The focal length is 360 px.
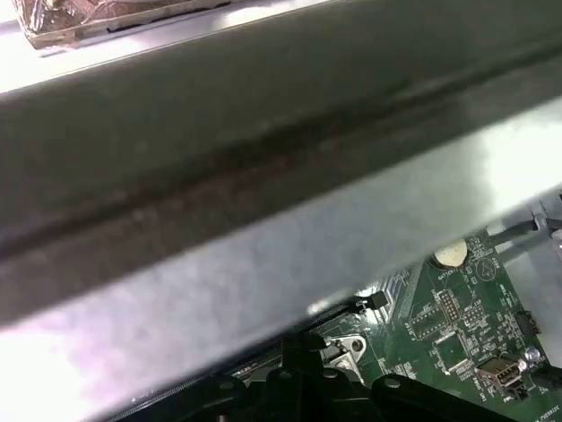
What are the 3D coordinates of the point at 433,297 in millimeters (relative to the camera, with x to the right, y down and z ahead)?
(79, 45, 184)

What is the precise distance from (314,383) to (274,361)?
6.2cm

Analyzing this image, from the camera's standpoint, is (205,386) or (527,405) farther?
(527,405)

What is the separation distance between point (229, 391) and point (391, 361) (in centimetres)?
10.8

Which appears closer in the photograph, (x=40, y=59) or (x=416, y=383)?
(x=416, y=383)

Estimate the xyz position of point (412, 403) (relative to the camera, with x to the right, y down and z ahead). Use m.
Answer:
(0.033, 0.049, 0.089)

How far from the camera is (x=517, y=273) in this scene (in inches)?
8.39

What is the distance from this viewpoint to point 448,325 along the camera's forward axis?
183mm

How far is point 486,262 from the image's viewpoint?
194mm

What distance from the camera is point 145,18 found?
201mm

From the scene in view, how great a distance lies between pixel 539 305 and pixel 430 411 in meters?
0.174

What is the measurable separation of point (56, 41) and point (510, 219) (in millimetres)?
282

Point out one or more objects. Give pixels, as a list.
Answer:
- grey case wall (263,175)

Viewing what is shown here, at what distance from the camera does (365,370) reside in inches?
6.73

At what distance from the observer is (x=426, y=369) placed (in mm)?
177

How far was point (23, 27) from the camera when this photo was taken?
18.4 centimetres

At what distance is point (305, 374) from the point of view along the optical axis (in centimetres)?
11.2
